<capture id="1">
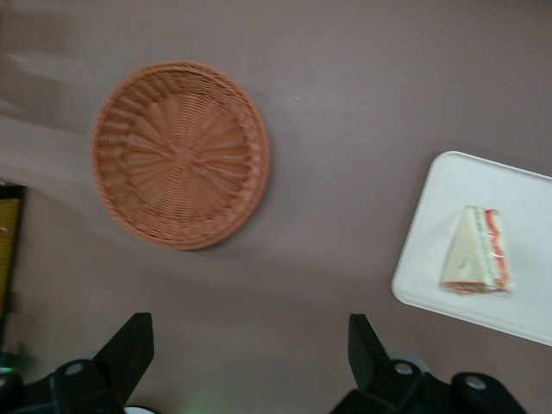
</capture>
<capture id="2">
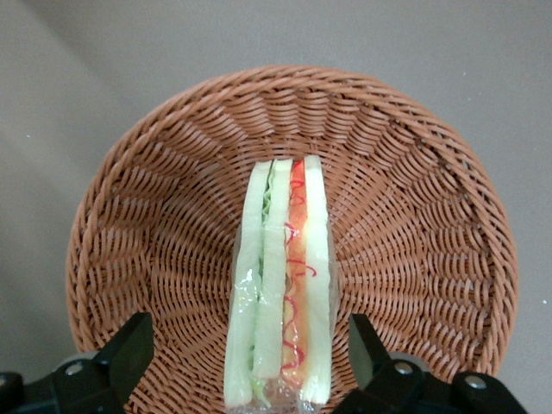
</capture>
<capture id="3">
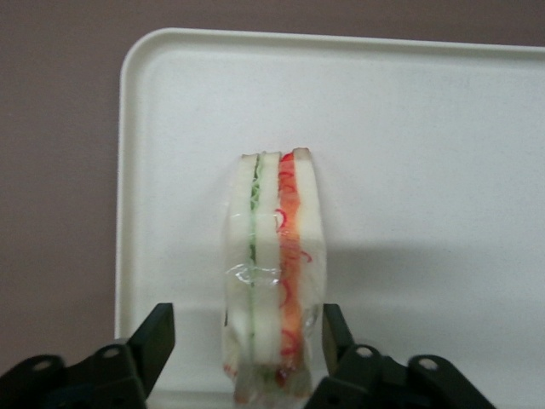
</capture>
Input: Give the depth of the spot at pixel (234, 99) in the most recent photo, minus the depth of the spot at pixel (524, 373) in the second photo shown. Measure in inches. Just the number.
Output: -2.1
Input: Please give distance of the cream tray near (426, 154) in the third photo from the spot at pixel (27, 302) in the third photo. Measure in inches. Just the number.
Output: 11.9
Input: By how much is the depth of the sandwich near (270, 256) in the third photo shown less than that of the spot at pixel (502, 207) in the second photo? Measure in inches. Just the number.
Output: 1.7
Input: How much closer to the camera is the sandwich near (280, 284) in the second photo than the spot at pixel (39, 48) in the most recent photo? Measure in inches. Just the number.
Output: 2.4
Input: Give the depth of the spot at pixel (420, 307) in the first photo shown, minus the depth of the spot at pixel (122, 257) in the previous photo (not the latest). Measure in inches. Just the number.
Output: 12.8
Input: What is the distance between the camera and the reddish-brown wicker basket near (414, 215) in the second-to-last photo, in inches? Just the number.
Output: 9.9
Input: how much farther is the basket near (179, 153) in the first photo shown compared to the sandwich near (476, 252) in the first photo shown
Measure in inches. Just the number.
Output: 3.1
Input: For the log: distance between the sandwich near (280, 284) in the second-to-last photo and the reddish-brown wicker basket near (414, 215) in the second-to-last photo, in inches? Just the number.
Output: 5.3
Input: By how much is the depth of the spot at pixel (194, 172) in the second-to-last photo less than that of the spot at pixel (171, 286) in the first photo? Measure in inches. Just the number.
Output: 13.8
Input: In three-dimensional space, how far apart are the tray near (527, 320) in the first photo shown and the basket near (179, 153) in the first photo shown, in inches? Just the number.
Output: 25.5
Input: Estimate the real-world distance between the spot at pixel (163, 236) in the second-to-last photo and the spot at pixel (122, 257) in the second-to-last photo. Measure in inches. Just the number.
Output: 1.3
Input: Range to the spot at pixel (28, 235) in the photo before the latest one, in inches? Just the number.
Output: 10.6
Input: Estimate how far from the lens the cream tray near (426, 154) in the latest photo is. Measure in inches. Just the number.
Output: 9.0
